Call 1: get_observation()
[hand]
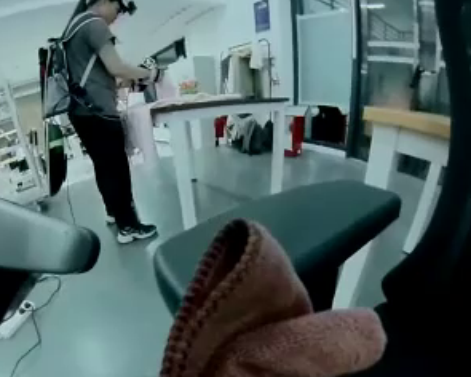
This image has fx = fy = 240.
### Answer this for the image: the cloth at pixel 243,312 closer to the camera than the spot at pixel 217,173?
yes

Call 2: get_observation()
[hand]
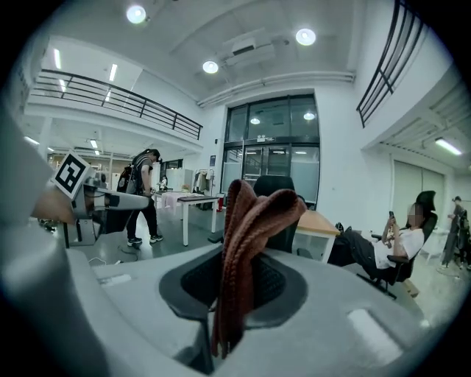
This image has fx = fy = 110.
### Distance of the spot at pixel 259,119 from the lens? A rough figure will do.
3.7 m

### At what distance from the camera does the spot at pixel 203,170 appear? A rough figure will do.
4.1 m

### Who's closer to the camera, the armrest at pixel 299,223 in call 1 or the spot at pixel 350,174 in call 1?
the armrest at pixel 299,223 in call 1

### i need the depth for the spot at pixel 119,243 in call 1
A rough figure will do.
1.4 m

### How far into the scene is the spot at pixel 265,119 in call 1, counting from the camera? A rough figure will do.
3.3 m

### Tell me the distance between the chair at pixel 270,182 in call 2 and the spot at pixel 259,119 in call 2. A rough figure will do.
3.8 m

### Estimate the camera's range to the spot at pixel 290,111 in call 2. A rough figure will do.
3.1 m

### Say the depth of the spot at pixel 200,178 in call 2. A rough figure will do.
3.9 m

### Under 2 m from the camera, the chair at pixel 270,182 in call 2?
yes

